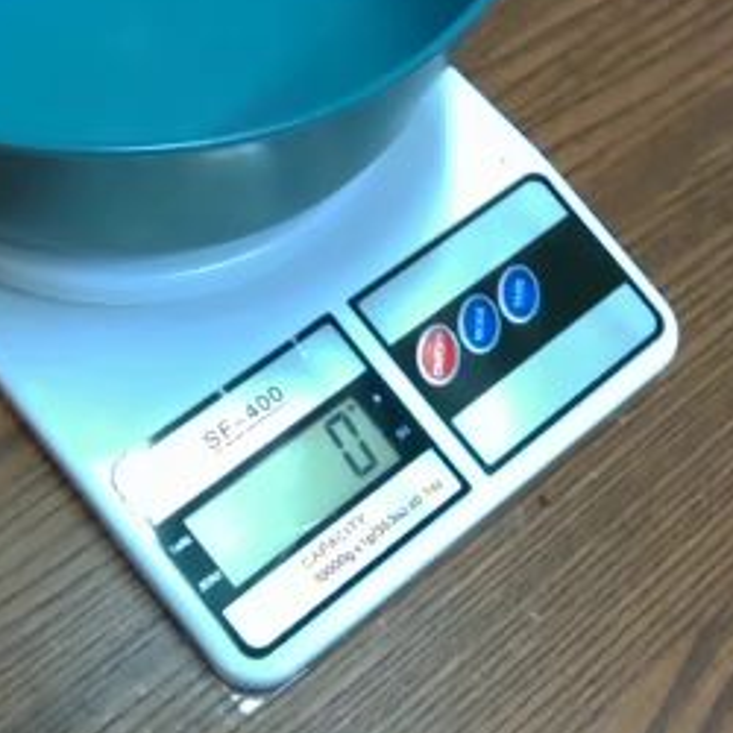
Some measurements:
Operator: If I drag the round blue MODE button at (479, 321) straight away from the display, which way does it move in the image, right or left?
Robot: right
Operator: Suppose the display stays put and the round blue MODE button at (479, 321) gets nudged toward it. Seen from the camera, does the round blue MODE button at (479, 321) slide left or right?
Robot: left
Operator: Rejecting the object shown higher in the frame, which of the round blue MODE button at (479, 321) or the display would be chosen?
Robot: the display
Operator: Compared with the display, does the round blue MODE button at (479, 321) have more room between it and the photo's bottom edge?
Robot: yes
